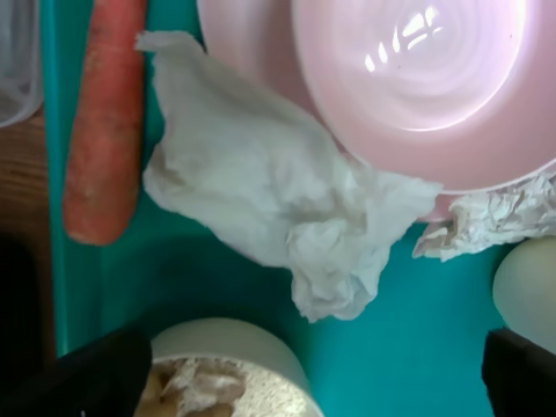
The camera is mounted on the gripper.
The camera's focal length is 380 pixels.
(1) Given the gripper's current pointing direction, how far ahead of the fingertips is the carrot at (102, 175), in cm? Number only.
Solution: 6.8
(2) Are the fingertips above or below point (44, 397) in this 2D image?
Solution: Above.
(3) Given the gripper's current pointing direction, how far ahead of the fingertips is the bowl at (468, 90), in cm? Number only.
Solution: 10.6
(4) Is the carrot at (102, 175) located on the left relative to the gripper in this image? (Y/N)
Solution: Y.
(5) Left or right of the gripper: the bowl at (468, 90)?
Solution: right
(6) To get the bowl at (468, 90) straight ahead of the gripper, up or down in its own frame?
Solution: up
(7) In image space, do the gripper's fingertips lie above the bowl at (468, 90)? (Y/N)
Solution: N.
